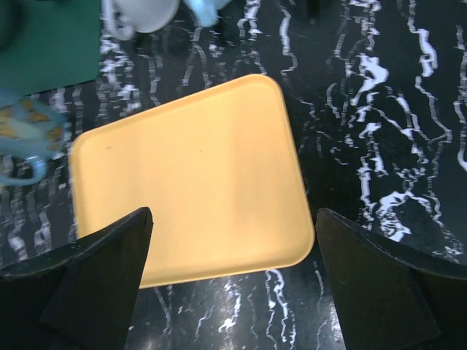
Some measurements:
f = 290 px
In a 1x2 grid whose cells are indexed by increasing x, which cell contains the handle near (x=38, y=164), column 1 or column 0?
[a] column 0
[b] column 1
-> [a] column 0
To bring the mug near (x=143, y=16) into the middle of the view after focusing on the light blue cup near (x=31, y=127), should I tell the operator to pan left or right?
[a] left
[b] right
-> [b] right
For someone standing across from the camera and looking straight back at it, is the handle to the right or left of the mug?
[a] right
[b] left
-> [a] right
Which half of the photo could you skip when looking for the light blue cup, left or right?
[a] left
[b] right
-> [b] right
